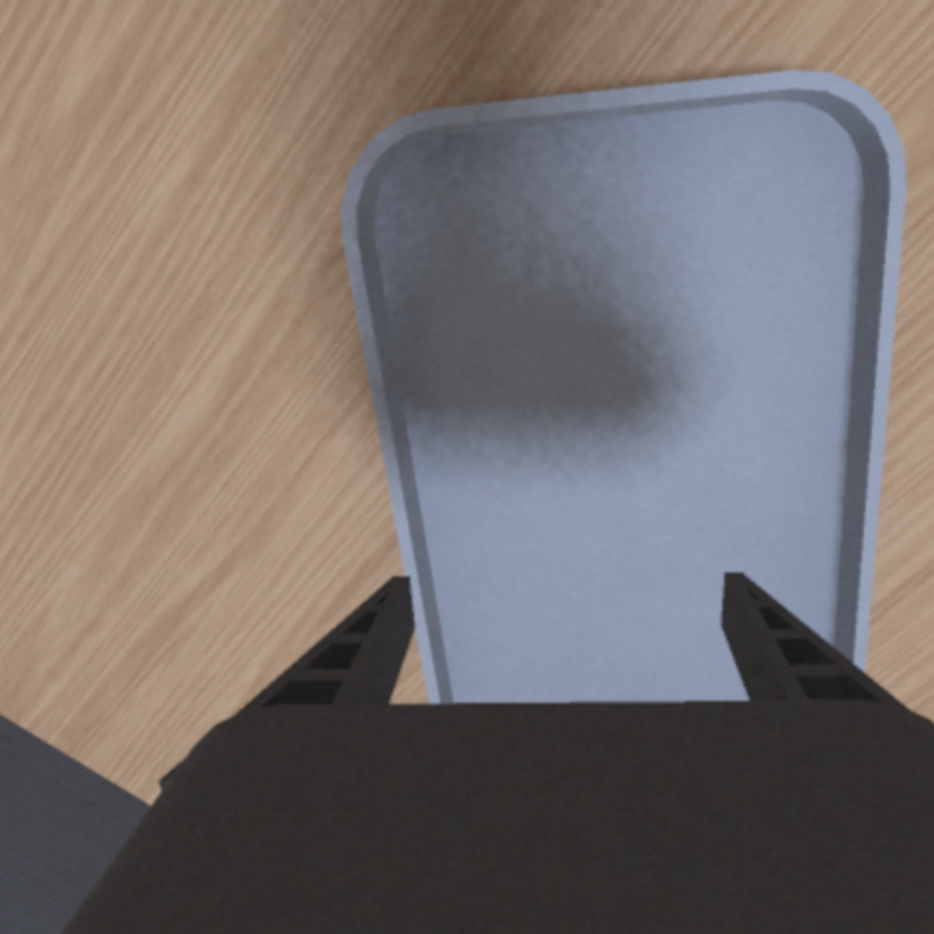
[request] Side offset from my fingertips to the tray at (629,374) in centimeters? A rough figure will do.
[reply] right 2
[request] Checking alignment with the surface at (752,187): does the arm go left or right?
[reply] right
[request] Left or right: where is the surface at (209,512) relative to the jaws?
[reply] left
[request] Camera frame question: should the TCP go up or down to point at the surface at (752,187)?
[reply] up
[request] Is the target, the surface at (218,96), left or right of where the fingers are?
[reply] left
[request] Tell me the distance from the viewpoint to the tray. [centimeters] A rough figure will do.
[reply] 22
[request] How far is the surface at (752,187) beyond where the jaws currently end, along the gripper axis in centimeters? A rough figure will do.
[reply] 9
